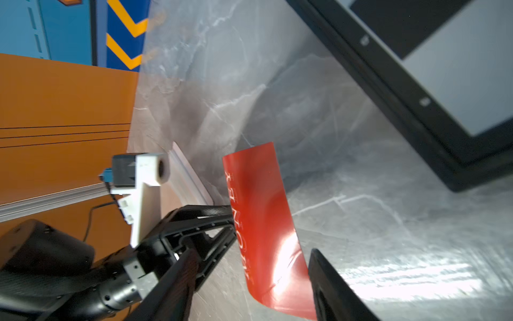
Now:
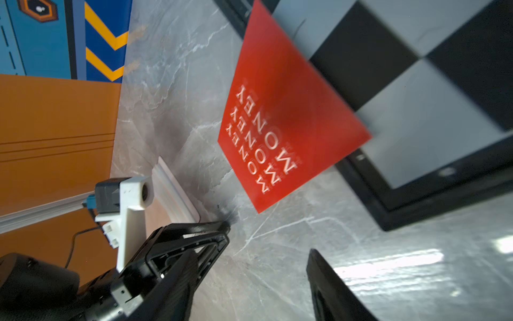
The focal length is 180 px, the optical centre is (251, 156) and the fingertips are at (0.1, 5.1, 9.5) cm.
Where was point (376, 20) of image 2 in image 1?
out of view
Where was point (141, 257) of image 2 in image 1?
[155, 233]
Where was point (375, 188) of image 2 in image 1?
[445, 139]
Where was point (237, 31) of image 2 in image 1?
out of view
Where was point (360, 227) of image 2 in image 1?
[404, 204]
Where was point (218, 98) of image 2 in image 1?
[239, 72]
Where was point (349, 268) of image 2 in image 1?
[386, 254]
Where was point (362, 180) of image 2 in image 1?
[427, 131]
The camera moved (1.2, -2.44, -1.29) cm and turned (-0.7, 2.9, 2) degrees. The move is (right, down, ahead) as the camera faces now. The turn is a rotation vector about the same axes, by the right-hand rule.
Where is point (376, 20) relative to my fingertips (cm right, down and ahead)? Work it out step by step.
Same point in image 1: out of view, so can't triangulate
Depth ≈ 7.6 cm
Right of the camera ≈ 5.4 cm
Down from the camera ≈ -5.4 cm
From the fingertips = (right, down, depth) − fingertips = (5.4, -5.4, 7.6) − (0.1, 5.1, 9.5) = (5.3, -10.5, -1.9) cm
If I closed now, would that point be between the fingertips? no
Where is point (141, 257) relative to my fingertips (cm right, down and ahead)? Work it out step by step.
Same point in image 1: (155, 233)
Lens distortion: small, but non-square pixels can throw off triangulation
Depth ≈ 18.6 cm
Right of the camera ≈ -11.4 cm
Down from the camera ≈ 9.7 cm
From the fingertips = (right, down, depth) − fingertips = (-11.4, 9.7, 18.6) − (0.1, 5.1, 9.5) = (-11.5, 4.6, 9.1) cm
If I closed now, would that point be between the fingertips? no
